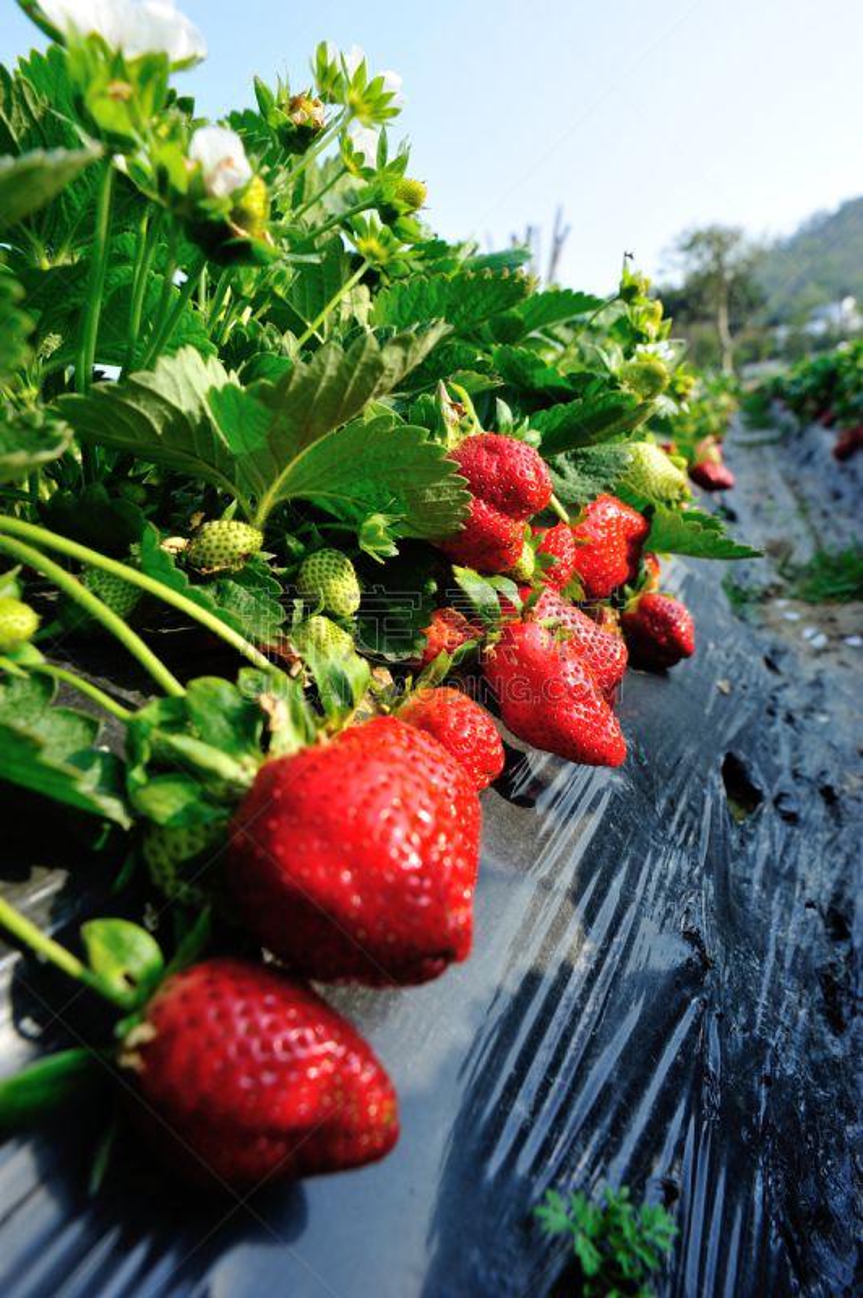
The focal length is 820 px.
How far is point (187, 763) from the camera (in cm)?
15.3
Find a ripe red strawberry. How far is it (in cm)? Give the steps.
Location: (253, 1079)
Opposite edges: (130, 1034), (396, 1134)
Apparent size = sqrt((396 - 130)**2 + (1134 - 1034)**2) = 284 px
Real size ~ 4.5 cm
Depth = focal length * real size / apparent size = 820 * 4.5 / 284 = 13.0 cm
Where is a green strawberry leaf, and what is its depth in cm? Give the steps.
Location: (310, 411)
Opposite edges: (237, 466), (440, 325)
Apparent size = sqrt((440 - 237)**2 + (466 - 325)**2) = 247 px
Real size ~ 5.3 cm
Depth = focal length * real size / apparent size = 820 * 5.3 / 247 = 17.6 cm
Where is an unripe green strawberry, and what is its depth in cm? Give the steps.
Location: (187, 862)
Opposite edges: (148, 821), (224, 901)
Apparent size = sqrt((224 - 148)**2 + (901 - 821)**2) = 110 px
Real size ~ 2.0 cm
Depth = focal length * real size / apparent size = 820 * 2.0 / 110 = 14.9 cm
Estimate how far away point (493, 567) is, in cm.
25.4
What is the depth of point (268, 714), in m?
0.158
